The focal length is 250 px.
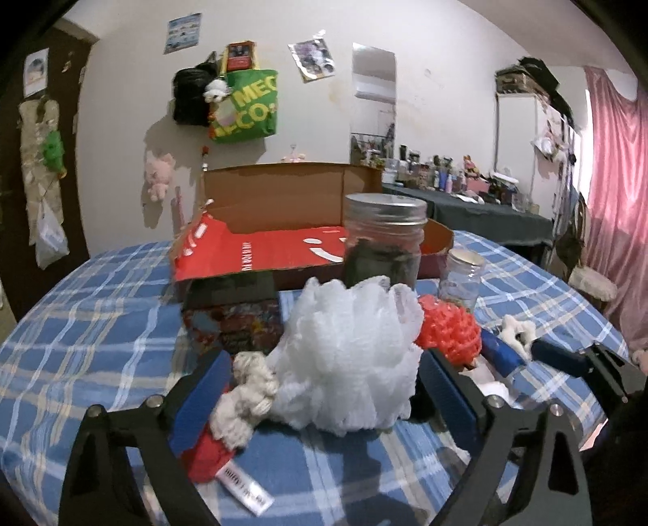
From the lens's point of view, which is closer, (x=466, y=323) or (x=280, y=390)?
(x=280, y=390)

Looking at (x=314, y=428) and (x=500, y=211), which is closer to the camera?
(x=314, y=428)

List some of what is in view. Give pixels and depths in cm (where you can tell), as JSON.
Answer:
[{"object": "large jar", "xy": [382, 239], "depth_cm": 14.9}, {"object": "red knitted toy", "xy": [206, 453], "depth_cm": 9.2}, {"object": "open red cardboard box", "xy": [283, 243], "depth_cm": 43.2}, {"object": "table", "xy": [101, 324]}, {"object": "orange mesh sponge", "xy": [449, 332]}, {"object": "white mesh pouf", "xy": [348, 356]}]

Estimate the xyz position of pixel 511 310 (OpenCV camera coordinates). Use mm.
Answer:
(243, 38, 255)

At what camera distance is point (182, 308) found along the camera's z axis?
0.465 feet

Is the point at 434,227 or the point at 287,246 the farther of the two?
the point at 287,246

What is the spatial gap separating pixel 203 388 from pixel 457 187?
162.8cm

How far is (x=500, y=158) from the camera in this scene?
4.841 feet

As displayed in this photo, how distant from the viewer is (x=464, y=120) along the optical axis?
1352 millimetres

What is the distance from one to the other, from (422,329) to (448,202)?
3.082ft

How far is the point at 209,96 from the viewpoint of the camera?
2.567 feet

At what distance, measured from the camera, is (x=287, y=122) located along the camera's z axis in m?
1.145

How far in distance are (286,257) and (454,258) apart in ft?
0.798

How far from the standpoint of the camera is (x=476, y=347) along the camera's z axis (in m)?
0.164

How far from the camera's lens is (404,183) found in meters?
1.276

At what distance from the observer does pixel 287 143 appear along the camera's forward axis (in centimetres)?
120.5

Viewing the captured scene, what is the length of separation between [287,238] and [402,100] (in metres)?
1.418

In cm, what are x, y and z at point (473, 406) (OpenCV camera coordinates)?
(4.7, 4.0, 6.1)
